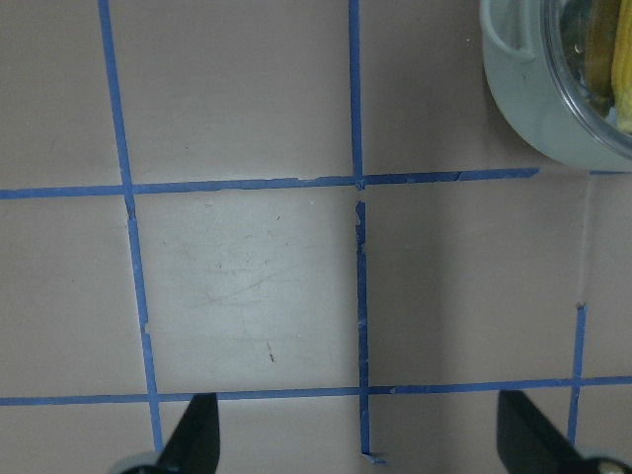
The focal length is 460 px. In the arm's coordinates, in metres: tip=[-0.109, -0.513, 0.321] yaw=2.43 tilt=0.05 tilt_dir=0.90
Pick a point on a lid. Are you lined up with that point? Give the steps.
Lid: pixel (587, 34)
Going straight down, the gripper lands at: (331, 243)
Offset right in the picture: about 0.222 m
Offset up in the picture: about 0.187 m
Picture right, in the arm's axes = (cos(yaw), sin(yaw)) = (cos(2.43), sin(2.43)) = (-0.757, 0.653)
Picture up, in the arm's axes = (-sin(yaw), cos(yaw)) = (-0.653, -0.757)
Move = offset right * picture right + offset up * picture up = 0.222 * (-0.757, 0.653) + 0.187 * (-0.653, -0.757) = (-0.290, 0.003) m
Goal = tip + move = (-0.109, -0.513) + (-0.290, 0.003) = (-0.399, -0.510) m
Distance to move = sqrt((-0.290)^2 + 0.003^2) = 0.290 m
Lined up (within 0.02 m)? 0.290 >= 0.02, so no
